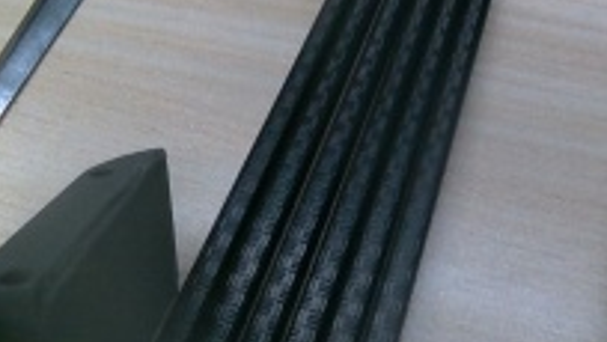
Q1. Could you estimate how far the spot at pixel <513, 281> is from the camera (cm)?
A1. It's roughly 10.1 cm from the lens.

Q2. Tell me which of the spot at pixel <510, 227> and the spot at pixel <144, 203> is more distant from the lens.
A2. The spot at pixel <510, 227> lies farther out.

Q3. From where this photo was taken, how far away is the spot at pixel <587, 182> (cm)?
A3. The camera is 10.7 cm from the spot at pixel <587, 182>.

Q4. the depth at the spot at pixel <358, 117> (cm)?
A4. Estimated at 11.5 cm.

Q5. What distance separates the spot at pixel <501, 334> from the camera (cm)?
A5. I'd estimate 9.7 cm.

